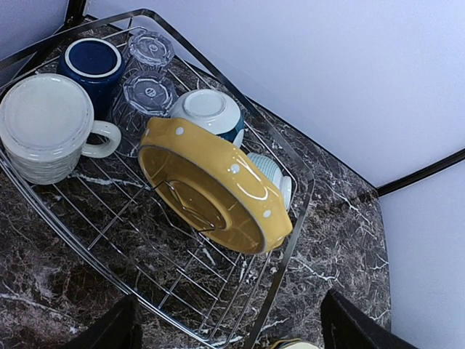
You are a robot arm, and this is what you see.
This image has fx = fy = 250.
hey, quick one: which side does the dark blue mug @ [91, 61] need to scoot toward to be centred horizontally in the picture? Right.
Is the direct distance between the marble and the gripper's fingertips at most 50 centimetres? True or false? True.
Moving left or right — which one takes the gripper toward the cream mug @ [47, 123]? Left.
